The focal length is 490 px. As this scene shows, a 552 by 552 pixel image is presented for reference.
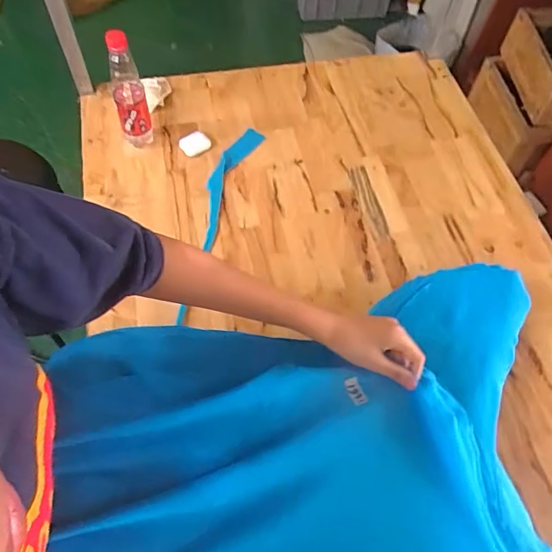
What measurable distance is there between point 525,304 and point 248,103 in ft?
2.139

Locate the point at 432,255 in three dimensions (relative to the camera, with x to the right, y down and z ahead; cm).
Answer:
(27.1, -3.5, 84.2)

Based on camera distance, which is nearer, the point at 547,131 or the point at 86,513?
the point at 86,513

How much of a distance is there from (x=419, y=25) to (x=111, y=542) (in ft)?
7.989

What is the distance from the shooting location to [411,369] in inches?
22.13

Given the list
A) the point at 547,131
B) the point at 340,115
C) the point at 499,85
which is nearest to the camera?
the point at 340,115

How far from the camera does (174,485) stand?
0.502 meters

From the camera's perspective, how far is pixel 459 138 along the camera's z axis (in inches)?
38.25

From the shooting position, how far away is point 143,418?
0.533 meters

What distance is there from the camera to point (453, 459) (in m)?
0.532

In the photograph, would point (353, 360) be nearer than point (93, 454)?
No

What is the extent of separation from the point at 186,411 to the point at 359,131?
2.277ft

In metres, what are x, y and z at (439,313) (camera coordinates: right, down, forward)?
(0.224, 0.051, 0.667)

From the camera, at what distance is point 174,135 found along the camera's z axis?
3.102 feet

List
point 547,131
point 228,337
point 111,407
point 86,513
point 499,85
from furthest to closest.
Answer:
1. point 499,85
2. point 547,131
3. point 228,337
4. point 111,407
5. point 86,513

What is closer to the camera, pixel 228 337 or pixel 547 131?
pixel 228 337

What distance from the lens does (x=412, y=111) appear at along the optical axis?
1029 mm

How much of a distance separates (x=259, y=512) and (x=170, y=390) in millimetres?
164

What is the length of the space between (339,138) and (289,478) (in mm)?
694

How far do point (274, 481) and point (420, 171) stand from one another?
0.663m

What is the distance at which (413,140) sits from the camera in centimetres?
97.6

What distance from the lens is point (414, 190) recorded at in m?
0.915

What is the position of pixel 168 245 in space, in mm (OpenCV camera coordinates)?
(-114, -33, 516)
